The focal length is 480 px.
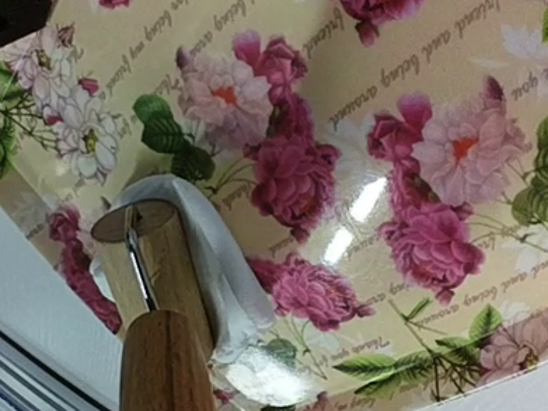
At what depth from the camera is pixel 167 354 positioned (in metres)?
0.11

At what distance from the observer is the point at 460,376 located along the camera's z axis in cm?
16.1

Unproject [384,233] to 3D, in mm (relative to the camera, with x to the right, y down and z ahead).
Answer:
(36, 9, 155)

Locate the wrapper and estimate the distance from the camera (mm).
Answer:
(215, 263), 157 mm

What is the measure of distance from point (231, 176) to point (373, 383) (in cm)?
10.2

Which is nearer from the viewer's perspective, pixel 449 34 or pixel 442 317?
pixel 449 34

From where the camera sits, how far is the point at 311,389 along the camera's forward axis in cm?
20.2

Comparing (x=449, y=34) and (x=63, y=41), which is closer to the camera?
(x=449, y=34)

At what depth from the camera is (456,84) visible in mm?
126

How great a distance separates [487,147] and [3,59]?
180mm

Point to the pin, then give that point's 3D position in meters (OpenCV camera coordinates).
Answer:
(166, 382), at (-0.024, 0.041, 0.104)

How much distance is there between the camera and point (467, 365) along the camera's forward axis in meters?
0.16

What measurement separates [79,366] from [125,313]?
0.15 m

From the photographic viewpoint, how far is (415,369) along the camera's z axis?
0.18 meters

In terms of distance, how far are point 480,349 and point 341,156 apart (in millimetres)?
86

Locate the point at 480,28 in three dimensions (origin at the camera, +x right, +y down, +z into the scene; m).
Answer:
(0.056, -0.047, 0.117)

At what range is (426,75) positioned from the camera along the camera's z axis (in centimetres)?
12.8

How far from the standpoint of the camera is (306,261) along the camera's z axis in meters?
0.17

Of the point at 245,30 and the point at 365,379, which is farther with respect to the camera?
the point at 365,379
